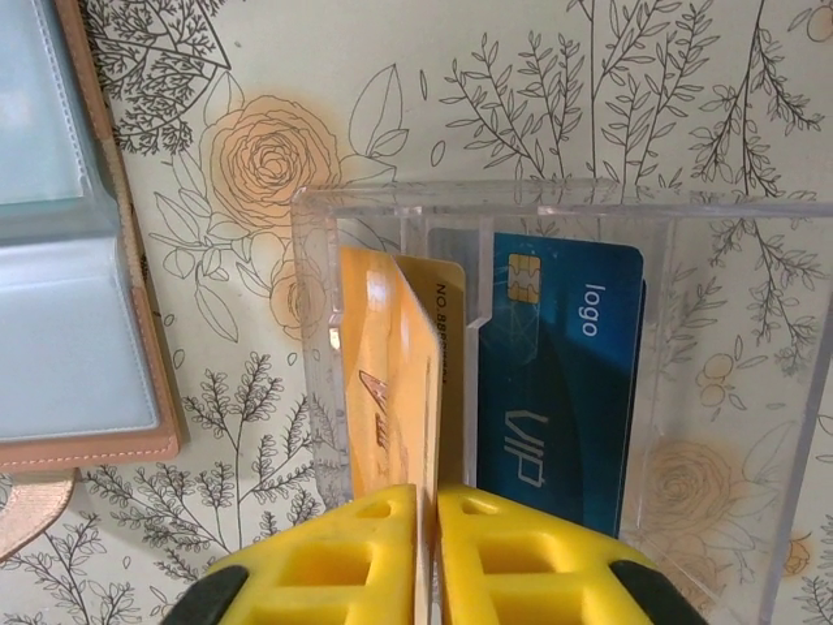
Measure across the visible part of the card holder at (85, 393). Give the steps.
Physical span ≈ 12.6 cm
Edge pixels: (89, 50), (89, 462)
Span in the image = 462 - 50 = 412 px
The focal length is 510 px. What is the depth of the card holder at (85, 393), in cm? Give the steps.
Distance from the camera = focal length * physical span / span in the image = 510 * 12.6 / 412 = 15.6 cm
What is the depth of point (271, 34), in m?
0.14
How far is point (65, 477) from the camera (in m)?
0.17
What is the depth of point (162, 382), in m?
0.16
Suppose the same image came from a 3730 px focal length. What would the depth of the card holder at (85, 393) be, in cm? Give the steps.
Distance from the camera = focal length * physical span / span in the image = 3730 * 12.6 / 412 = 114.1 cm
